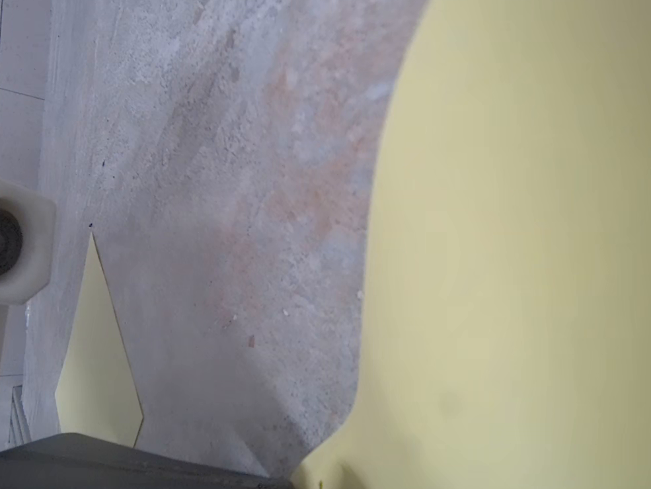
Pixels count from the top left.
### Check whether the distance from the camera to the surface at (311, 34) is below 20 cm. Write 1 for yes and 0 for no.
1

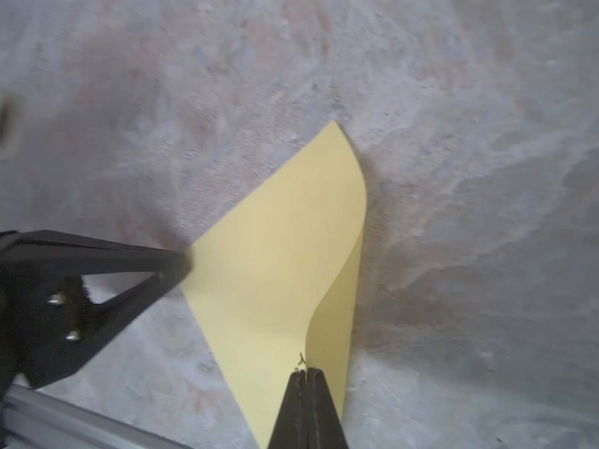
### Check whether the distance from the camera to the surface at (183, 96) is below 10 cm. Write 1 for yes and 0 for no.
0

